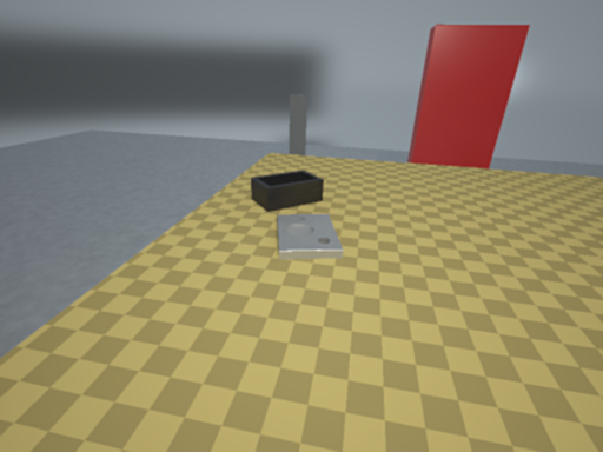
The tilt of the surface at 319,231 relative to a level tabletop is 1°.
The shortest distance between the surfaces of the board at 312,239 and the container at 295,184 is 0.034 meters.
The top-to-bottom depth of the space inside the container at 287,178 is 0.027 meters.
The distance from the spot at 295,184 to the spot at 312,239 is 0.122 meters.
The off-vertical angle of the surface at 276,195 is 0°.
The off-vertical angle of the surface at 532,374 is 90°.
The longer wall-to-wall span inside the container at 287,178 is 0.077 meters.
